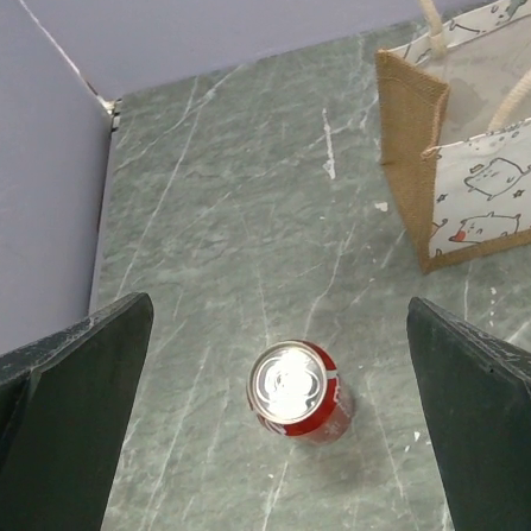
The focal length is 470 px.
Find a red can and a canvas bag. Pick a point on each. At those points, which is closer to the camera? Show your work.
Red can: at (298, 397), depth ≈ 30.1 cm
Canvas bag: at (504, 156), depth ≈ 33.5 cm
Compare the depths: 30.1 < 33.5
Answer: red can
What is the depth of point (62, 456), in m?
0.10
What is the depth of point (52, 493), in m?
0.09
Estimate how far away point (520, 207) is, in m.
0.41
